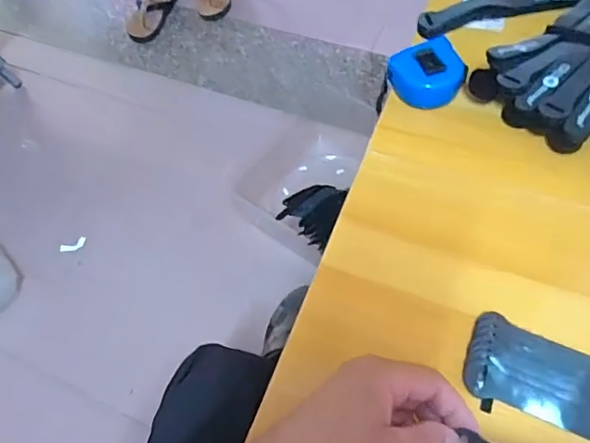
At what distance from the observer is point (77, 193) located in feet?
3.806

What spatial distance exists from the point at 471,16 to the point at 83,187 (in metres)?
0.885

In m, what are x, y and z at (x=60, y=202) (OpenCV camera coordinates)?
(-0.505, -0.042, 1.151)

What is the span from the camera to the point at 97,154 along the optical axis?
121.8cm

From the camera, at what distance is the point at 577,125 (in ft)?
1.580

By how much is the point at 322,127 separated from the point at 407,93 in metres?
0.585

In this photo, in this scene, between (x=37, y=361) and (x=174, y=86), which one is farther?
(x=174, y=86)

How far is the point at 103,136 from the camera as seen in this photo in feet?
4.080

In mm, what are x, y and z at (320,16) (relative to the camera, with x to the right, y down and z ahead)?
(72, -582, 1496)

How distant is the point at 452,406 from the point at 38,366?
87.7 cm

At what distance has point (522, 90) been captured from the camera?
19.78 inches

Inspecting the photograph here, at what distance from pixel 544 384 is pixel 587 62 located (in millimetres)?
302

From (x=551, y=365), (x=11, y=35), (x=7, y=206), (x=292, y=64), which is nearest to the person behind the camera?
(x=551, y=365)

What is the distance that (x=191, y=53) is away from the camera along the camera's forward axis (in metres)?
1.305

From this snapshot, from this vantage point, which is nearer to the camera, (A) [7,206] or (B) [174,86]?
(A) [7,206]

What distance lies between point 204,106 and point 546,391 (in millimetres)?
1036

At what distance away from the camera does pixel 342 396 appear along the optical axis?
1.076 feet

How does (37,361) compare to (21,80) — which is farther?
(21,80)

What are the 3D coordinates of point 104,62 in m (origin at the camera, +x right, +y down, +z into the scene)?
(-0.484, -0.404, 1.348)

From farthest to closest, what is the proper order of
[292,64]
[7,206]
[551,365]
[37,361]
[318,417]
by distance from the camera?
[292,64], [7,206], [37,361], [551,365], [318,417]

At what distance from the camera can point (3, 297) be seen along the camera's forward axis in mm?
993

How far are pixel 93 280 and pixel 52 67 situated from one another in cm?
61.7

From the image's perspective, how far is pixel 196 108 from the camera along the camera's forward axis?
4.167 feet
